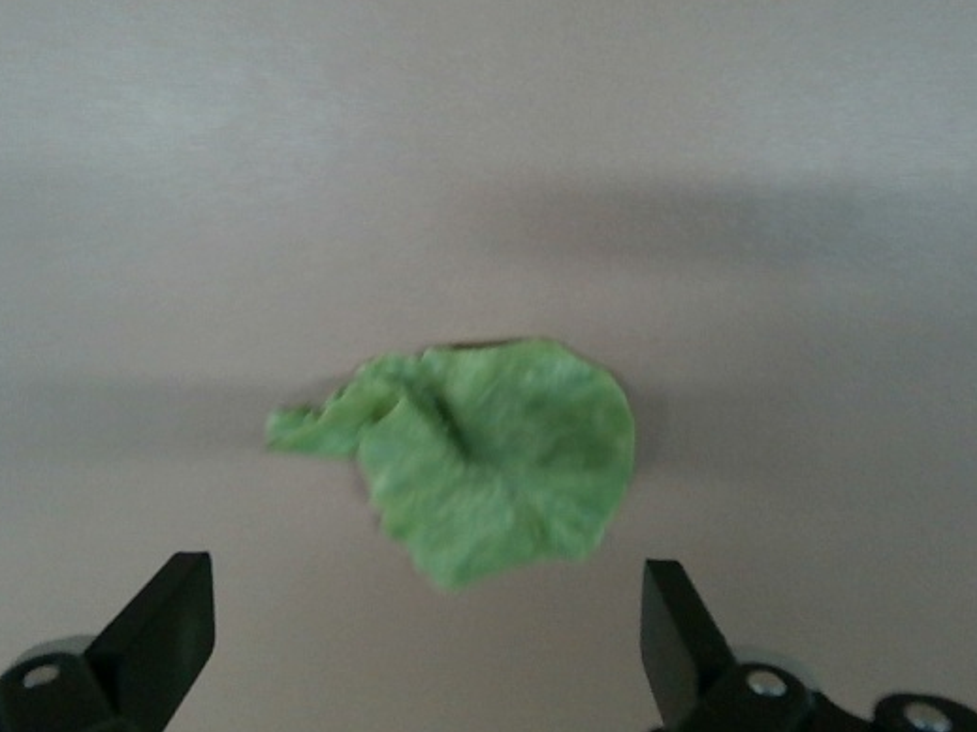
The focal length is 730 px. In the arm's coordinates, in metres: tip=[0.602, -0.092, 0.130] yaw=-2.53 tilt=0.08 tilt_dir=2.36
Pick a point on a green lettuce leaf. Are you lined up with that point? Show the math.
Green lettuce leaf: at (492, 450)
Where the gripper would land: (444, 412)
Offset right in the image ~ 0.019 m
Offset up in the image ~ -0.016 m
Image right, in the arm's axes = (cos(yaw), sin(yaw)) = (cos(-2.53), sin(-2.53)) = (-0.819, -0.574)
Image up, in the arm's axes = (-sin(yaw), cos(yaw)) = (0.574, -0.819)
Move = offset right * image right + offset up * image up = 0.019 * (-0.819, -0.574) + (-0.016) * (0.574, -0.819) = (-0.025, 0.002) m
New position = tip + move = (0.602, -0.092) + (-0.025, 0.002) = (0.577, -0.090) m
Length of the move = sqrt((-0.025)**2 + 0.002**2) = 0.025 m
Lined up (within 0.02 m)? 0.025 >= 0.02, so no
